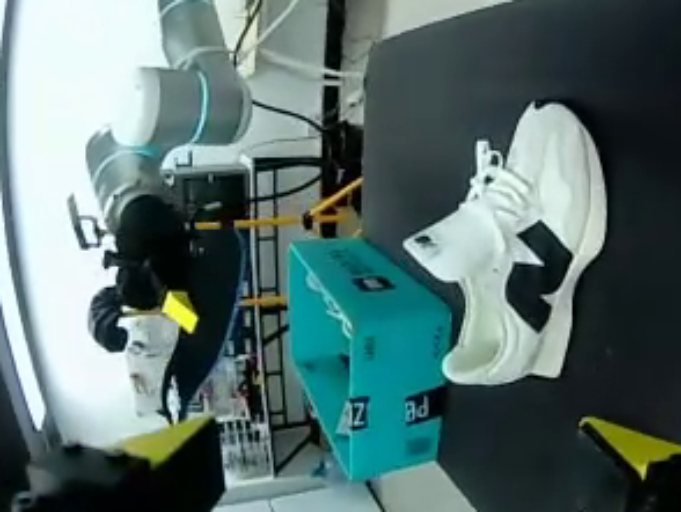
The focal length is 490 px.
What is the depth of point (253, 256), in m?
3.026
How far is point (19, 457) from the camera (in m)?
2.776
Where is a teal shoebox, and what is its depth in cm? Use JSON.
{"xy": [369, 334], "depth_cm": 64.9}
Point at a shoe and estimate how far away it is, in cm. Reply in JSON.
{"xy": [524, 237], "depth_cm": 43.4}
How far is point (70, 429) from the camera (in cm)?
322.6
